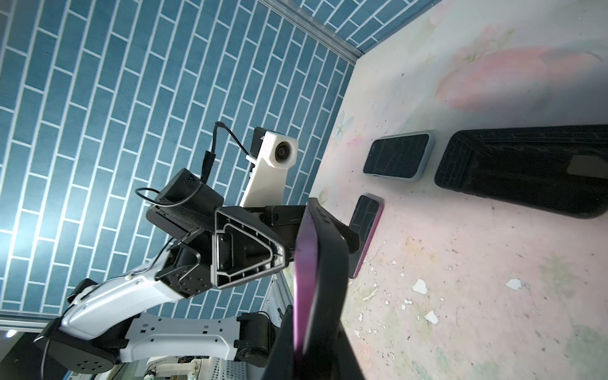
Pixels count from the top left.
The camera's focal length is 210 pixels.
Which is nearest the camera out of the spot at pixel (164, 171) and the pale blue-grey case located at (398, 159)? pale blue-grey case located at (398, 159)
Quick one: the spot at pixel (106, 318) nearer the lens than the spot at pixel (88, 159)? Yes.
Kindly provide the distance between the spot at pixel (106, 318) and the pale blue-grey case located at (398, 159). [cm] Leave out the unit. 48.7
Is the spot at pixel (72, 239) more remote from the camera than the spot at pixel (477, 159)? Yes.
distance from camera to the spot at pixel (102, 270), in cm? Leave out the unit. 62.0
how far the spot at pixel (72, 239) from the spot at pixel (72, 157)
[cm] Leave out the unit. 20.9
